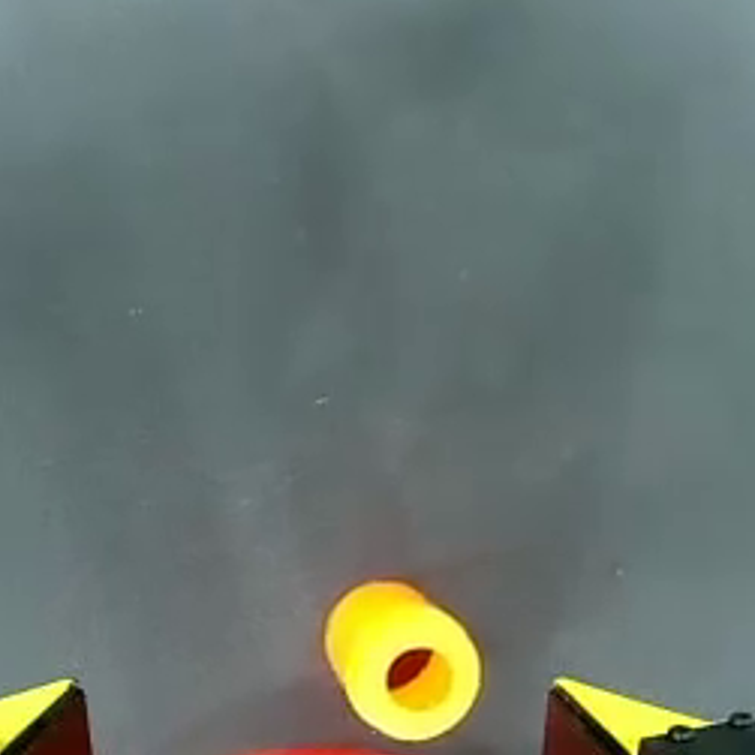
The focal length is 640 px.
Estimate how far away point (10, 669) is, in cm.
16.5
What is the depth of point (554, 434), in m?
0.178
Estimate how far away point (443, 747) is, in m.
0.167
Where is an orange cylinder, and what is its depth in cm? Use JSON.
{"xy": [407, 663], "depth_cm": 13.1}
